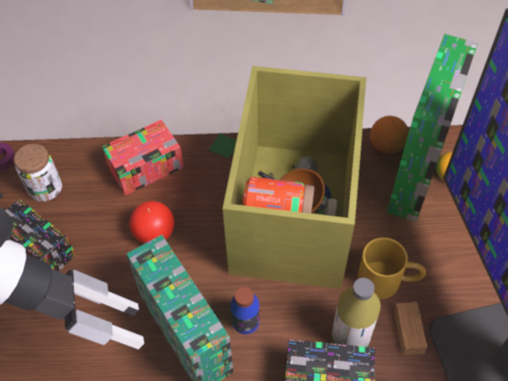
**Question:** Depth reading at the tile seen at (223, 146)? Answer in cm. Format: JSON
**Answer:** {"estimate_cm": 140.1}

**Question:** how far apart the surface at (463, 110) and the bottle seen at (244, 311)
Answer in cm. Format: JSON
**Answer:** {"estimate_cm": 147.9}

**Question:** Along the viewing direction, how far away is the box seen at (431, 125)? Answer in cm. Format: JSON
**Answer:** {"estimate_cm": 107.9}

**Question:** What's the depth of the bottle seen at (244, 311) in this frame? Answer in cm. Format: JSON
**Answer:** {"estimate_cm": 111.6}

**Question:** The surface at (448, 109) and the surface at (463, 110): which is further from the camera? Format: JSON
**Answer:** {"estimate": "surface at (463, 110)"}

